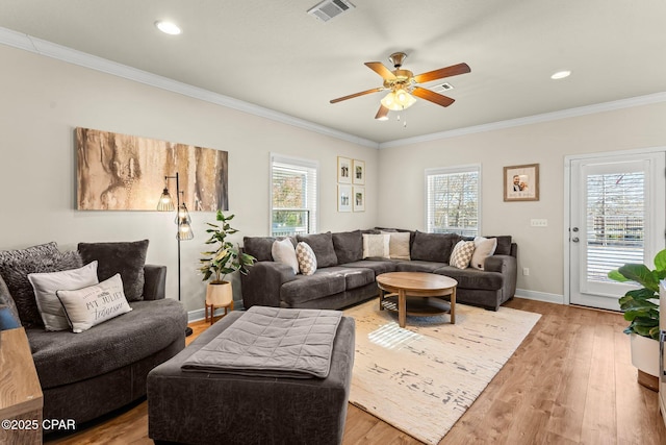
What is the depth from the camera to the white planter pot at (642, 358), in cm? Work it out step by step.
Opposite edges: (630, 334), (658, 377)
Real span across the line of sight ≈ 34.7 cm
Span in the image = √((658 - 630)² + (377 - 334)²) = 51 px
Focal length ≈ 330 px
Depth = focal length × real span / span in the image = 330 × 34.7 / 51 = 224.5 cm
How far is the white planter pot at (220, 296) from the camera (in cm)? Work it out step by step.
Opposite edges: (205, 294), (232, 294)
Real span across the line of sight ≈ 28.7 cm
Span in the image = 232 - 205 = 27 px
Depth = focal length × real span / span in the image = 330 × 28.7 / 27 = 350.8 cm
